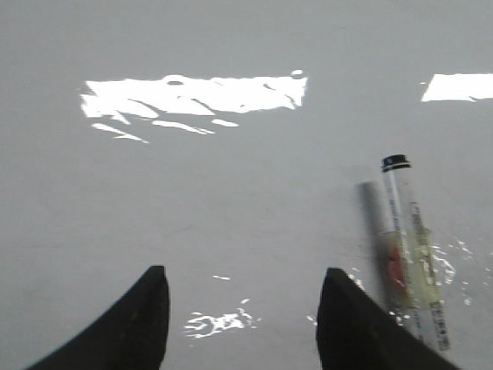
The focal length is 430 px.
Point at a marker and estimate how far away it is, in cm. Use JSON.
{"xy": [416, 294], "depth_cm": 23.2}
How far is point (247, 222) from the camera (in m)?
0.228
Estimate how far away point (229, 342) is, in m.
0.208
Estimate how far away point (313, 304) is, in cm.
22.9
